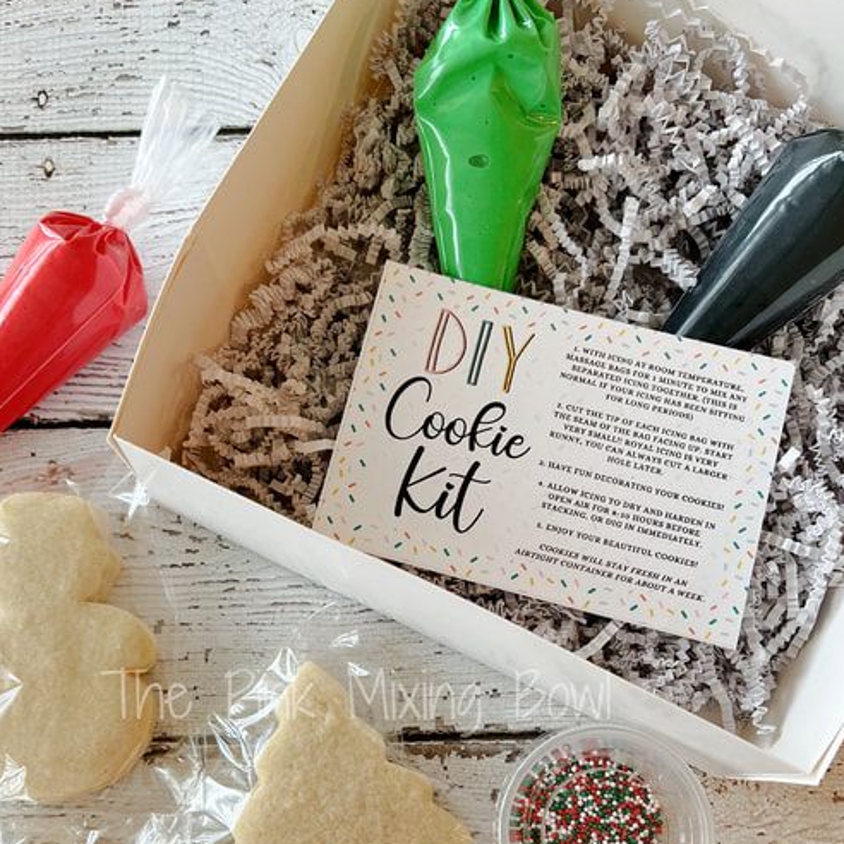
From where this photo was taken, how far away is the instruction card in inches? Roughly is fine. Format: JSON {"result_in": 20}
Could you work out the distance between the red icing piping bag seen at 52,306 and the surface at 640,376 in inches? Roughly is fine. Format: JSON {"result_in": 7}
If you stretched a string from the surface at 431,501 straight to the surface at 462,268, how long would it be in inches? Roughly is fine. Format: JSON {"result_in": 3}
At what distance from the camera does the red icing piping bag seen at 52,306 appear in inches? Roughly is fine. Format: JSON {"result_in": 20}
